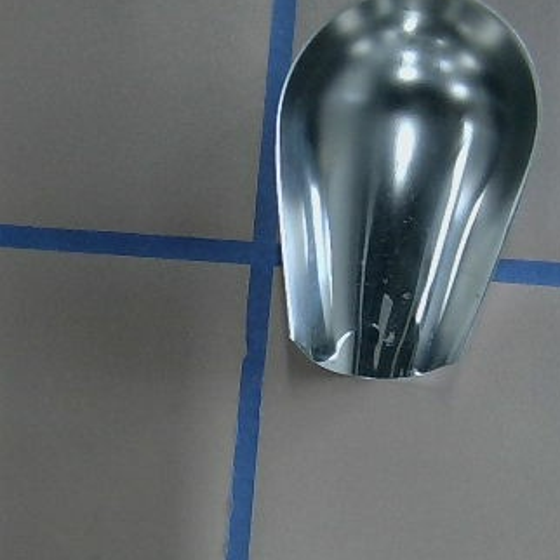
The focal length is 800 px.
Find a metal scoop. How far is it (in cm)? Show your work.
Pixel: (406, 193)
Edge pixels: (275, 172), (527, 172)
Apparent size = 527 - 275 = 252 px
Real size ≈ 9.5 cm
Distance from the camera = focal length * real size / apparent size = 800 * 9.5 / 252 = 30.2 cm
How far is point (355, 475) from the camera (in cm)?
34.7
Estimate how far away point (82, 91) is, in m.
0.35
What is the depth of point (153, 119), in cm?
34.9
